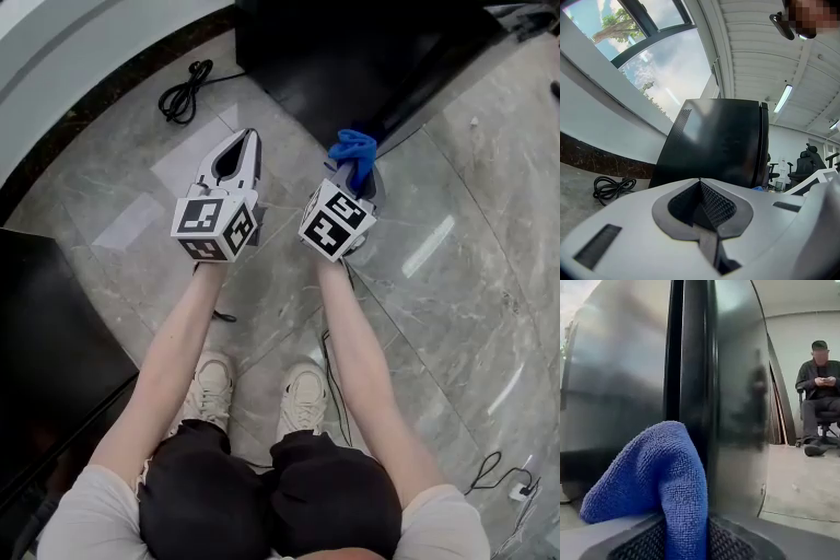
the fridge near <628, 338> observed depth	5.7 inches.
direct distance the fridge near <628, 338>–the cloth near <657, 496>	6.1 inches.
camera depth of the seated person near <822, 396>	60.0 inches.
